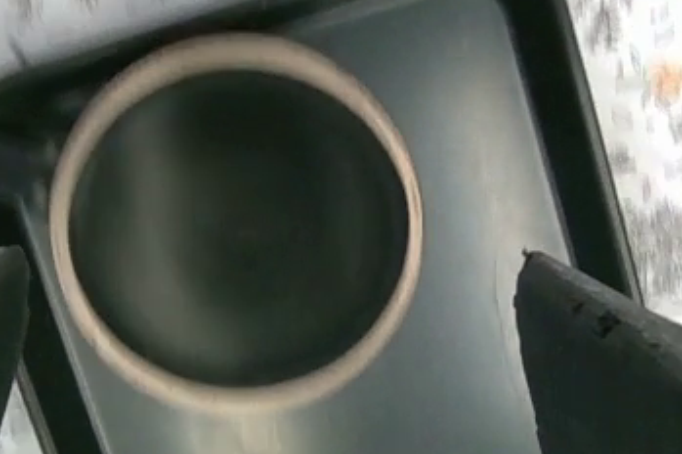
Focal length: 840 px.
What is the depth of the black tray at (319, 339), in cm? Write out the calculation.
Actual span ≈ 24.0 cm
Endpoints: (38, 428), (625, 243)
Span in pixels = √((625 - 38)² + (428 - 243)²) = 615 px
Depth = focal length × actual span / span in pixels = 840 × 24.0 / 615 = 32.8 cm
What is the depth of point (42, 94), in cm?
32.5
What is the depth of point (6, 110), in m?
0.323
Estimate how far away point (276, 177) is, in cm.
22.8
